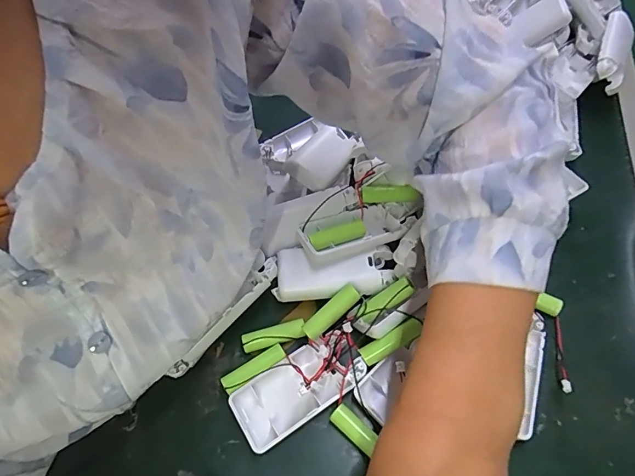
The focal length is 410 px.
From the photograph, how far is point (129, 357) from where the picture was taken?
0.26m

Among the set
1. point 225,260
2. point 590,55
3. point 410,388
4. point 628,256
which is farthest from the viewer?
point 590,55

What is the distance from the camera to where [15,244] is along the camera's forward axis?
0.20 metres

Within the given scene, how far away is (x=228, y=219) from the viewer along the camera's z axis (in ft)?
0.85

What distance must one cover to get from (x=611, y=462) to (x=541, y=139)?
22.3 centimetres

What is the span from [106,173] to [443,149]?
0.629 ft

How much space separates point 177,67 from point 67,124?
0.06m

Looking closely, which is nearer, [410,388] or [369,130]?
[410,388]

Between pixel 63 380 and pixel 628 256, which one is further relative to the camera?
pixel 628 256

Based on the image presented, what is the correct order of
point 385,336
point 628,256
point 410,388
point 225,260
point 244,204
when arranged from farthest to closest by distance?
1. point 628,256
2. point 385,336
3. point 225,260
4. point 244,204
5. point 410,388

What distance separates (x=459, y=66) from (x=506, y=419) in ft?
0.60

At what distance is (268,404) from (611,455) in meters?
0.24

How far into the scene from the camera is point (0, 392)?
0.747 ft

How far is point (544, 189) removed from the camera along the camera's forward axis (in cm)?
22.5

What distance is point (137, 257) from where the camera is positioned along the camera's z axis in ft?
0.82

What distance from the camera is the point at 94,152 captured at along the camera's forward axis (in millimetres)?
199

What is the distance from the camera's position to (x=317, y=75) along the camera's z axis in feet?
0.77

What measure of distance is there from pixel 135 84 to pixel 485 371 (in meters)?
0.22

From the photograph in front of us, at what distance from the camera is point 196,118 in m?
0.22

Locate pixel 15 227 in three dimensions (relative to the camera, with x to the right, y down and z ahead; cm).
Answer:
(-14.2, -0.5, 19.5)

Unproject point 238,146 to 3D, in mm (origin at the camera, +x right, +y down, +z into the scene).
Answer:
(-41, -47, 214)

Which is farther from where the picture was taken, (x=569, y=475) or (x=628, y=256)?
(x=628, y=256)

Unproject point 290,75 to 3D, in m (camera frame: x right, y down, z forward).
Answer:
(-0.014, -0.087, 0.224)
